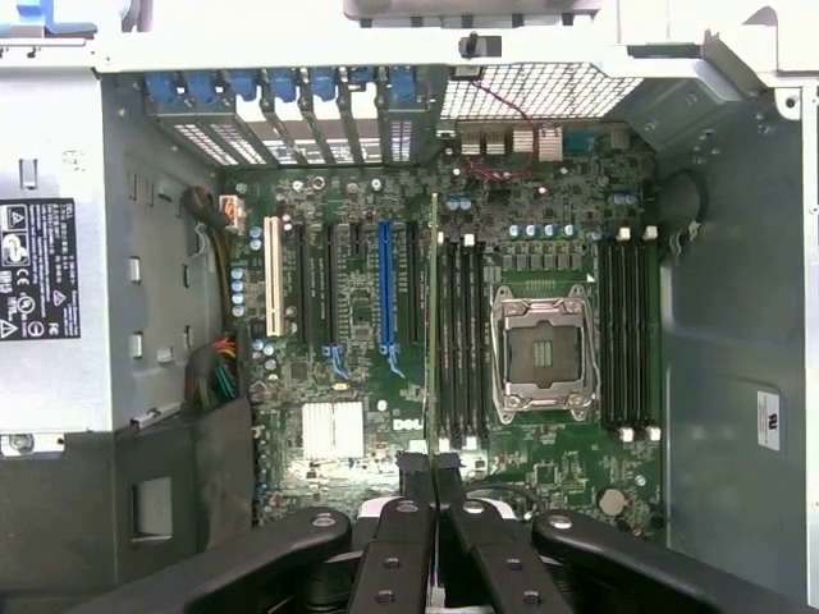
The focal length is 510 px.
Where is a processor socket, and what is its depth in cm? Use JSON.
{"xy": [544, 363], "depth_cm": 37.8}
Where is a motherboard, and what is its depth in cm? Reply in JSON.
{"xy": [484, 371], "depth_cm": 37.8}
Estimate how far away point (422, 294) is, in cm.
37.7
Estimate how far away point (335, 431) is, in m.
0.37
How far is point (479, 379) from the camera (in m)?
0.38
